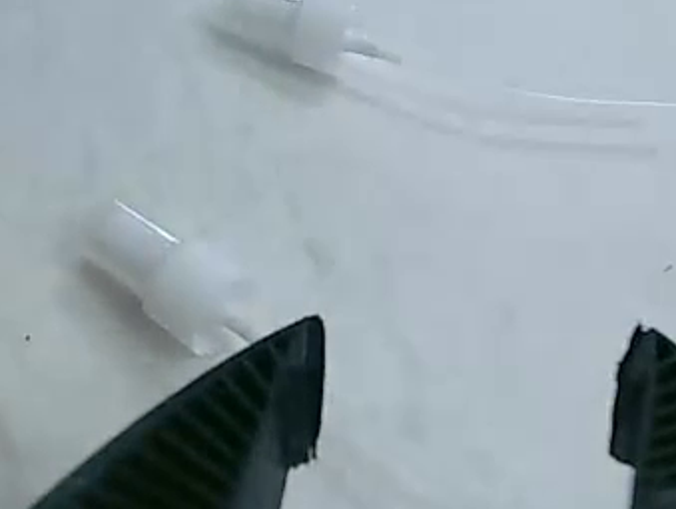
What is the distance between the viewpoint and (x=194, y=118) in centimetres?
27.0

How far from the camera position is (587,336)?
247 mm

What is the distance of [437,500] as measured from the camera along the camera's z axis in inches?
8.51

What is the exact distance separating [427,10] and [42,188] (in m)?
0.147

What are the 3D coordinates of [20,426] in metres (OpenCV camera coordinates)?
(-0.073, 0.039, 0.214)

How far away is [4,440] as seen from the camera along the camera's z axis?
0.698 ft

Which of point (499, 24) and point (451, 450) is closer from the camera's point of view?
point (451, 450)

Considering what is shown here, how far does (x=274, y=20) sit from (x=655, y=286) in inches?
5.69

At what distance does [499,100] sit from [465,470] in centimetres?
12.9

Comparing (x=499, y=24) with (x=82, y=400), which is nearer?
(x=82, y=400)

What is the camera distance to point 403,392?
22.9cm

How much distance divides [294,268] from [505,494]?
0.080m

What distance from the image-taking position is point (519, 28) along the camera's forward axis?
317mm

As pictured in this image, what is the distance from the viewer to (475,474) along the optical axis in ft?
0.725

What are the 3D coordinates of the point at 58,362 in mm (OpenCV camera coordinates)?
(-67, 26, 223)

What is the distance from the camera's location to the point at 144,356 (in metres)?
0.228

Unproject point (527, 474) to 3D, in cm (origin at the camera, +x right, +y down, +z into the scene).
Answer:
(4.7, 5.4, 22.3)

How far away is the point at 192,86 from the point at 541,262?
118 mm

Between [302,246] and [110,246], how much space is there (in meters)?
0.051

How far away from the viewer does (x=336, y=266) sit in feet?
0.814
